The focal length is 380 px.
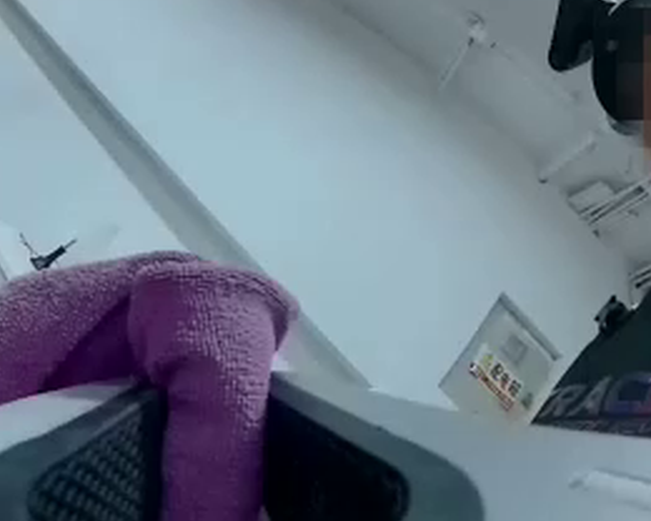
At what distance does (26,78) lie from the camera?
1.549 meters

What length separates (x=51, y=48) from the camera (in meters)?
1.638

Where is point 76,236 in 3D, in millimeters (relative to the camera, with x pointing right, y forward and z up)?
(-1066, 1411, 76)

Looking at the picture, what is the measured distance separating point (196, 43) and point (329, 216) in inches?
47.28

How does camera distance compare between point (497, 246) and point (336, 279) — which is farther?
point (497, 246)

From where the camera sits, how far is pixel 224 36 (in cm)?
183.1

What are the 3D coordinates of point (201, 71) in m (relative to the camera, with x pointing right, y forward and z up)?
(-0.596, 1.715, 0.970)

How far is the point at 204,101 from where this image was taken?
5.445ft

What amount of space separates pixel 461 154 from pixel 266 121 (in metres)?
1.026

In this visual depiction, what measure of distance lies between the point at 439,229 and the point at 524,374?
2.473ft

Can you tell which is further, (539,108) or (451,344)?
(539,108)

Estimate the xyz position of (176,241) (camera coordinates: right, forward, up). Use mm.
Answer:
(-628, 1542, 70)

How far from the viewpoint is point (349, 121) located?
1852mm

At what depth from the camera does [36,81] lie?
156.1cm

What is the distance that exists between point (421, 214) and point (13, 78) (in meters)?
2.354

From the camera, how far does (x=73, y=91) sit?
1.610 meters

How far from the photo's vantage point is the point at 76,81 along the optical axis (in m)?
1.613

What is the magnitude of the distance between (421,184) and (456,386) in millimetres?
905

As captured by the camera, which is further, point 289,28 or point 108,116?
point 289,28

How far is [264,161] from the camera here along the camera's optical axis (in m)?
1.644

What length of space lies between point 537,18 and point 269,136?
5.185 ft
